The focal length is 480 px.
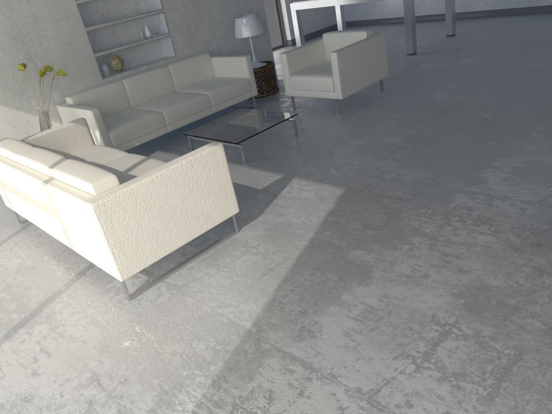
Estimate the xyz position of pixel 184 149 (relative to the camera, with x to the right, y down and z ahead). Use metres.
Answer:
(-0.88, -0.55, 4.59)

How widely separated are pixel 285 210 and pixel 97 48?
10.6 feet

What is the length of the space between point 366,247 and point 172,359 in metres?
1.13

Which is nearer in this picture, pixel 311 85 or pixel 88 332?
pixel 88 332

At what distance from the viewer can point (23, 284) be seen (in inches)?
112

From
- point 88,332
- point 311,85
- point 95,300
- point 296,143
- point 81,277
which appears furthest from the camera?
point 311,85

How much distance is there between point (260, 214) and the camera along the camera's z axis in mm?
3092

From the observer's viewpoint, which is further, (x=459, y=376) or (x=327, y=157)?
(x=327, y=157)

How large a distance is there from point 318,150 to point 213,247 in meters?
1.49

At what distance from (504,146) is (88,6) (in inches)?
164

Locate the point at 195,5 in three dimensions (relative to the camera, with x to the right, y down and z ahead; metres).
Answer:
(-0.92, -2.33, 5.51)

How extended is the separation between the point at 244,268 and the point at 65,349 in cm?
94

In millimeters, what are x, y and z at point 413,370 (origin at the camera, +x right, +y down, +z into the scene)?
(506, 599, 1755)

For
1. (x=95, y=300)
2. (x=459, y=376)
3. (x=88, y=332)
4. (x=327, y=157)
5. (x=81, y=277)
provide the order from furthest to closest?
(x=327, y=157), (x=81, y=277), (x=95, y=300), (x=88, y=332), (x=459, y=376)

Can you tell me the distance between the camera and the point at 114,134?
4.26 metres

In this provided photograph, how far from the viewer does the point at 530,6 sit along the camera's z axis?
7260 millimetres

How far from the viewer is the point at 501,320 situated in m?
1.89

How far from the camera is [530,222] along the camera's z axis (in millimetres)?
2446

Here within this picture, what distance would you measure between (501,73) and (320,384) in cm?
427

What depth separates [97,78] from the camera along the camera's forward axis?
490 centimetres

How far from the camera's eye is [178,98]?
16.0 feet

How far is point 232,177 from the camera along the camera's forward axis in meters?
3.75

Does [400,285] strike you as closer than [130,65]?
Yes
